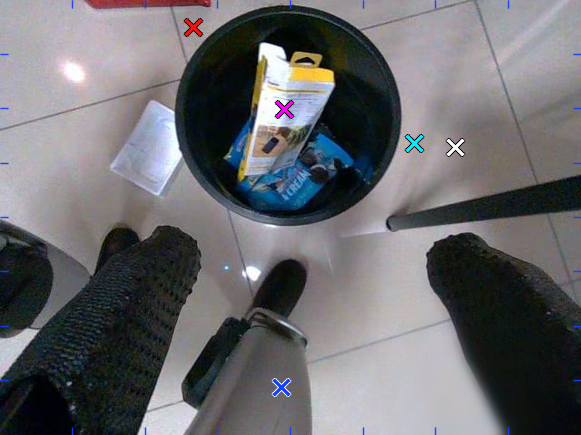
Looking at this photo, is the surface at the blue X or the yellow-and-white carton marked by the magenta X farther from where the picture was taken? the yellow-and-white carton marked by the magenta X
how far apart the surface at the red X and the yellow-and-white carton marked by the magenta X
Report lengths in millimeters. approximately 297 mm
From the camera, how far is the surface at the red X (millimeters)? approximately 640 mm
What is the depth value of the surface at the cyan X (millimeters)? approximately 639 mm
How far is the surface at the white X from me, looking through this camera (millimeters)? approximately 643 mm
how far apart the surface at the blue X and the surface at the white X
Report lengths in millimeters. approximately 564 mm
